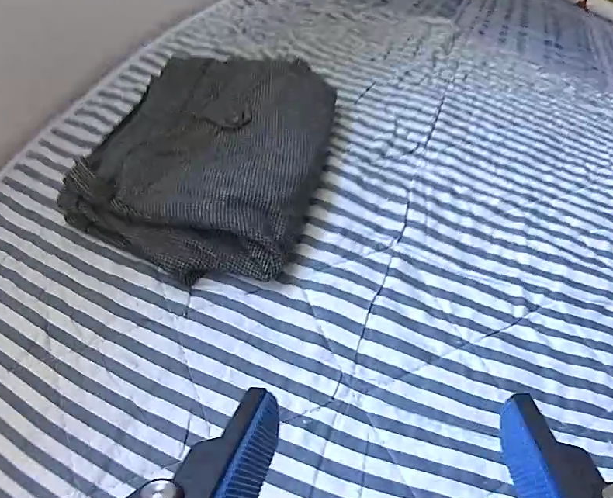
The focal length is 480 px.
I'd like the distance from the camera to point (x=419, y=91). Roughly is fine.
69 cm
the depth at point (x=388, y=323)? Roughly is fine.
40 cm
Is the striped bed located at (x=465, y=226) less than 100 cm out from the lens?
yes
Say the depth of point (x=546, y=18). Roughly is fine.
108 cm
